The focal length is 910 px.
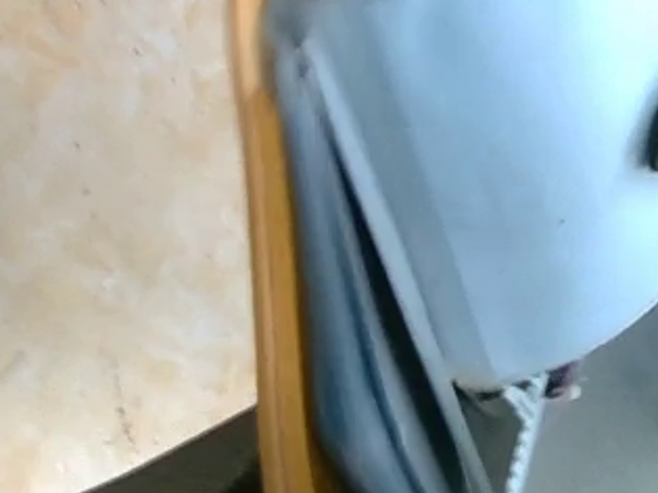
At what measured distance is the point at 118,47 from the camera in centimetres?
38.5

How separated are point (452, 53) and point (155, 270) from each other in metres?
0.269

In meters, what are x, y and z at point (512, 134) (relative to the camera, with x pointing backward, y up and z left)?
(-0.128, 0.016, -0.026)

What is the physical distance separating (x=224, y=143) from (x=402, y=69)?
0.305 meters

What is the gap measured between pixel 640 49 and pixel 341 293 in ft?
0.221

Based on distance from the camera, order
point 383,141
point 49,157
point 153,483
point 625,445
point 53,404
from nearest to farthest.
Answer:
point 153,483
point 383,141
point 53,404
point 49,157
point 625,445

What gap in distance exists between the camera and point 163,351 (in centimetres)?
36.4

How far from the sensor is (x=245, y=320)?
39.9cm

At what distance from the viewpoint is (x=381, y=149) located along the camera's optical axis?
0.121m

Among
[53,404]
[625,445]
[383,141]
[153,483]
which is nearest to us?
[153,483]

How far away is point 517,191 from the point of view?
134 mm

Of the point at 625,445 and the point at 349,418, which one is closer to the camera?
the point at 349,418

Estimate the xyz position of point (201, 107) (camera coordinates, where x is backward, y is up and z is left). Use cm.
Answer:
(-41.0, 6.0, 5.2)

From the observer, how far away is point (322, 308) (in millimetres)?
98

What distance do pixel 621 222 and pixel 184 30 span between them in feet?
0.987

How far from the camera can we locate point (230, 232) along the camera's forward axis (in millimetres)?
405

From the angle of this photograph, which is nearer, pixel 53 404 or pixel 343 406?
pixel 343 406

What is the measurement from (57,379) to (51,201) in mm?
62

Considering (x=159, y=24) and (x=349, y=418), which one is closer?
(x=349, y=418)

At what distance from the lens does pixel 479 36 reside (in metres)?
0.117

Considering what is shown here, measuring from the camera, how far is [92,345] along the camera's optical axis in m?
0.344

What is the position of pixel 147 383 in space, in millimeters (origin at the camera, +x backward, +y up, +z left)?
(-356, -50, 64)

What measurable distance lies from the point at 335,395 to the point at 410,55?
45 mm
